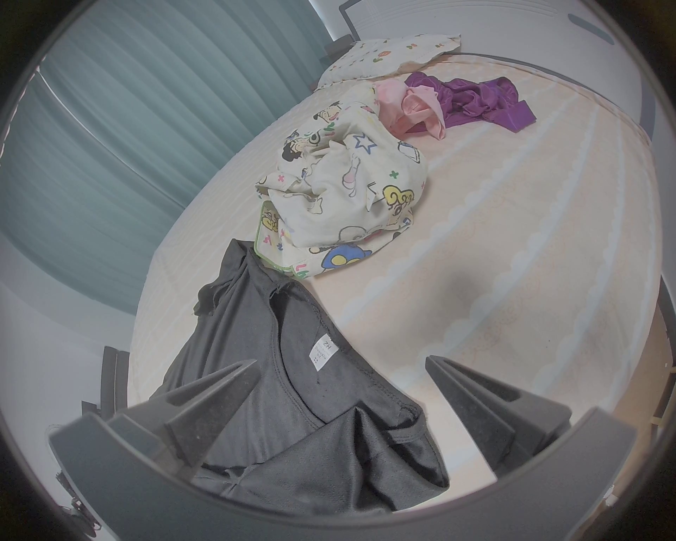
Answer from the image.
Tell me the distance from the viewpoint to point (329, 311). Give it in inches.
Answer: 7 in
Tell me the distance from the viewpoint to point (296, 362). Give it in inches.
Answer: 7 in
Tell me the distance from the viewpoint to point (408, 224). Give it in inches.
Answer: 7 in
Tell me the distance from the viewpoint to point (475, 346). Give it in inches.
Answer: 4 in
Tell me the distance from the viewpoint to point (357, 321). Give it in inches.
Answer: 7 in
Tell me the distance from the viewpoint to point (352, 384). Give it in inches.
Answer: 6 in
